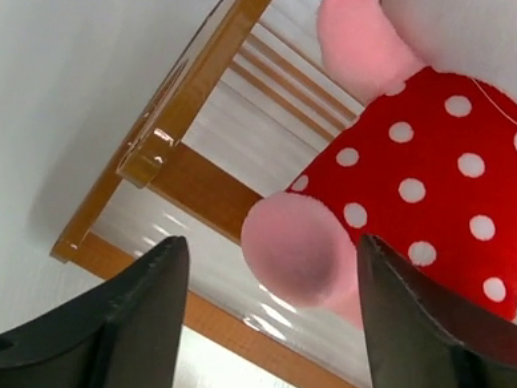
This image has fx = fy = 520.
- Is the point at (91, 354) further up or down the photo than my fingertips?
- In the photo, the point at (91, 354) appears further down.
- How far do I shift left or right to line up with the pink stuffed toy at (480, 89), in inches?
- 2.7 in right, approximately.
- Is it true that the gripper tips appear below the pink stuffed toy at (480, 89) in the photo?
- Yes.
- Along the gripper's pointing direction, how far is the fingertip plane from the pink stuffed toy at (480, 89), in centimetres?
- Still 5.0 cm.
